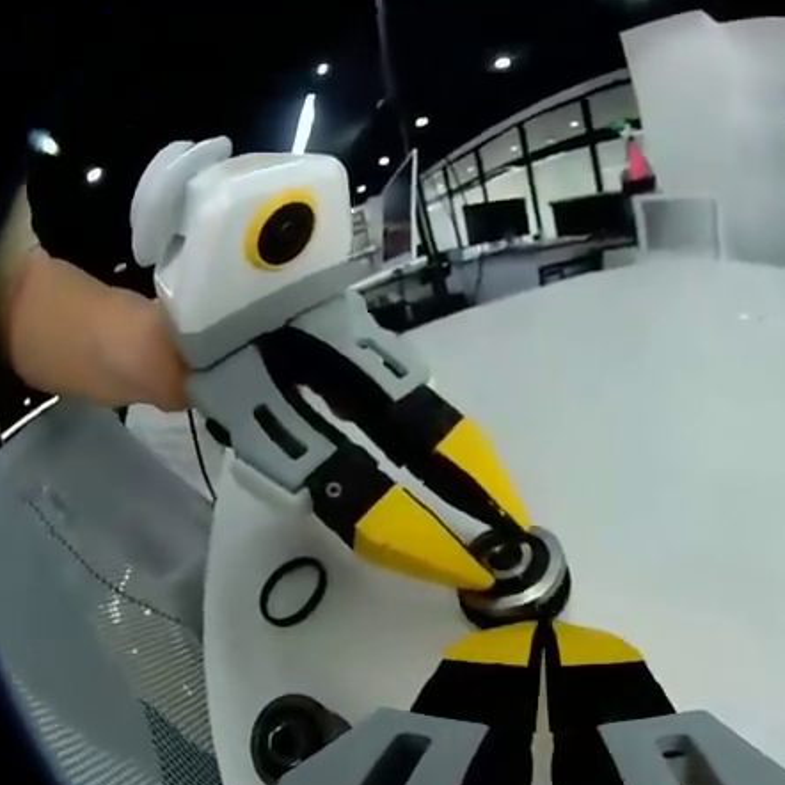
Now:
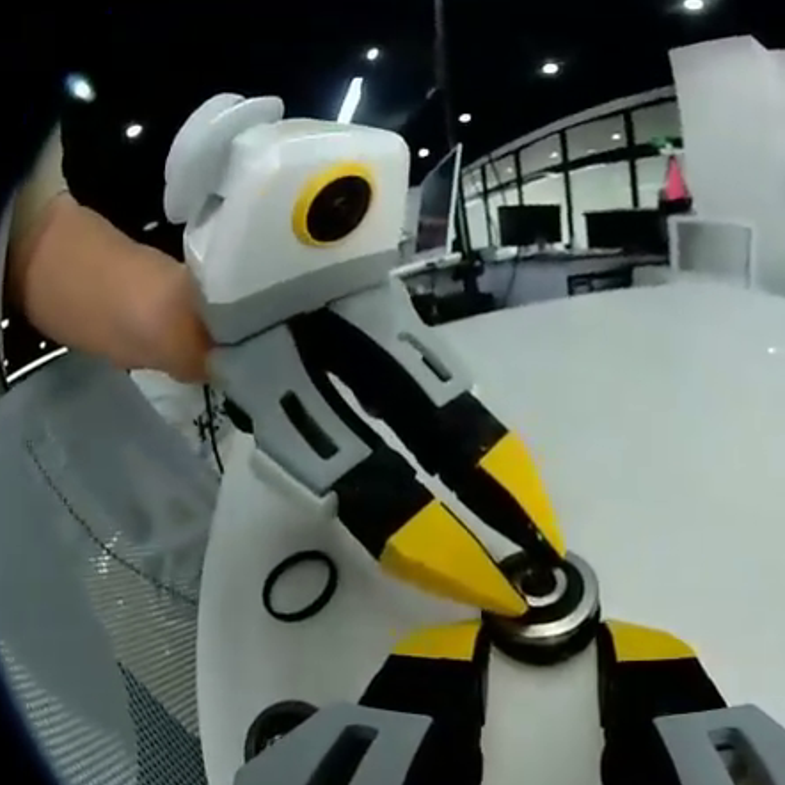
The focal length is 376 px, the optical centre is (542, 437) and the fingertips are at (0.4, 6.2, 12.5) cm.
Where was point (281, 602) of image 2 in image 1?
[277, 609]
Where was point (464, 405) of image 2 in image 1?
[420, 397]
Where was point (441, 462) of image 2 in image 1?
[404, 453]
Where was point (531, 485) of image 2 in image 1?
[488, 464]
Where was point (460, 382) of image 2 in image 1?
[416, 377]
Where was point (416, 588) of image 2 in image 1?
[391, 574]
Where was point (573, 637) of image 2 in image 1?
[542, 606]
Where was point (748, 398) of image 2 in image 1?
[715, 365]
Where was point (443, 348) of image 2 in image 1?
[400, 348]
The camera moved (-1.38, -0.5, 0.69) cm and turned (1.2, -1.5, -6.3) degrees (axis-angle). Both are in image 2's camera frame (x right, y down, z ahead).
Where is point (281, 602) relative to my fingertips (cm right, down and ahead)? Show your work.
Same point in image 1: (277, 609)
Lens distortion: too large to triangulate
Depth ≈ 13.6 cm
Right of the camera ≈ -12.6 cm
Down from the camera ≈ 8.0 cm
From the fingertips = (right, down, depth) − fingertips = (-12.6, 8.0, 13.6) − (0.4, 6.2, 12.5) = (-13.0, 1.8, 1.1) cm
Between the fingers? no
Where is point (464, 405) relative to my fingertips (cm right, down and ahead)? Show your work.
Same point in image 1: (420, 397)
Lens distortion: too large to triangulate
Depth ≈ 13.1 cm
Right of the camera = (x − centre x) × depth ÷ focal length = (464 − 542) × 13.1 ÷ 376 = -2.7 cm
Down from the camera = (y − centre y) × depth ÷ focal length = (405 − 437) × 13.1 ÷ 376 = -1.1 cm
From the fingertips = (right, down, depth) − fingertips = (-2.7, -1.1, 13.1) − (0.4, 6.2, 12.5) = (-3.1, -7.3, 0.6) cm
Between the fingers? no
